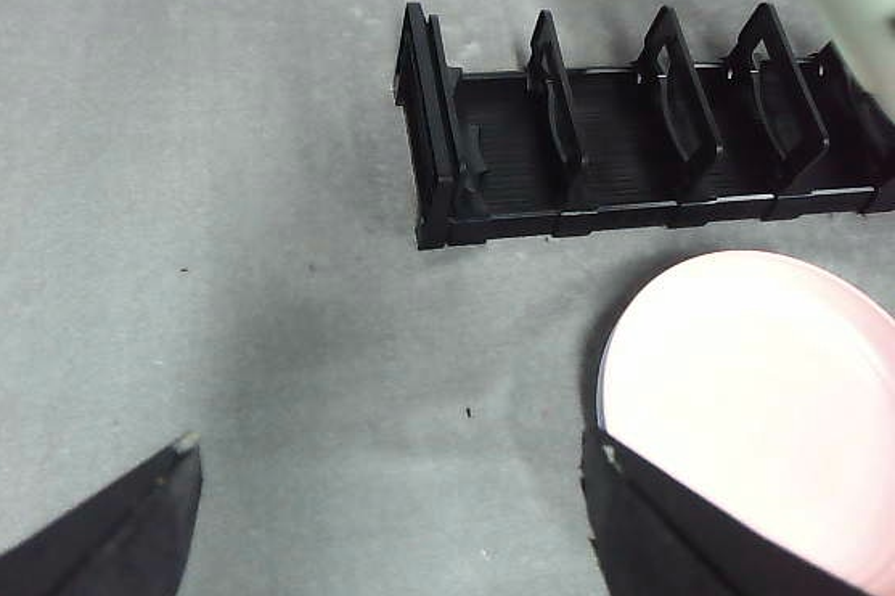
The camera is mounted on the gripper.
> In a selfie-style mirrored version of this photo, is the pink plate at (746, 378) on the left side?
yes
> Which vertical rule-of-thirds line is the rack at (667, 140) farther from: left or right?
left
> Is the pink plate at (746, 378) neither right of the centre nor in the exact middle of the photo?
no
